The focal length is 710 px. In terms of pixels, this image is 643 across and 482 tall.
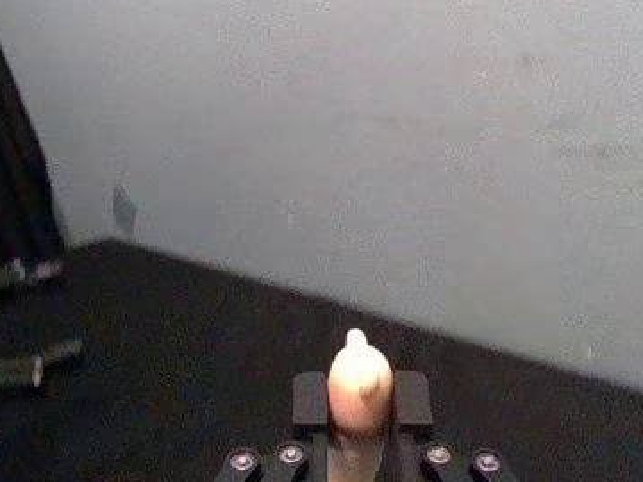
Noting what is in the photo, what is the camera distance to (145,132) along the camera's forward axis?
2.582 feet

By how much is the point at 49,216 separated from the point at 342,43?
707mm

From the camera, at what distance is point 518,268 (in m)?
0.497

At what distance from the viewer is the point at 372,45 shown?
1.645ft

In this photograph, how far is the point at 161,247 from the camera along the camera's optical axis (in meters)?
0.875

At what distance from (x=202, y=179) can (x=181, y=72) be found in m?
0.117

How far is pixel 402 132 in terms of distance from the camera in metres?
0.518

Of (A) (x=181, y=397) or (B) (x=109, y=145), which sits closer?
(A) (x=181, y=397)

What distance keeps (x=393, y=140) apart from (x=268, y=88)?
13.8 centimetres

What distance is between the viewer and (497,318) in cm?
53.1

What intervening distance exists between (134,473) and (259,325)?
0.604 feet

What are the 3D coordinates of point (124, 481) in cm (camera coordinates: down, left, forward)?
(16.0, 13.3, 49.0)

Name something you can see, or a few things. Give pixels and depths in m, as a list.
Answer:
- spoon handle (361, 404): 0.152 m

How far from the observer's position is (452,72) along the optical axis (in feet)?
1.519

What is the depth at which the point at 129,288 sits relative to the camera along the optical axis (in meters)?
0.792

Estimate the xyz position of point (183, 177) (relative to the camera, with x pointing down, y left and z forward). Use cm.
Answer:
(-7.0, 15.1, 77.0)

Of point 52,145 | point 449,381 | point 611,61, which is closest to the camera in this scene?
point 611,61
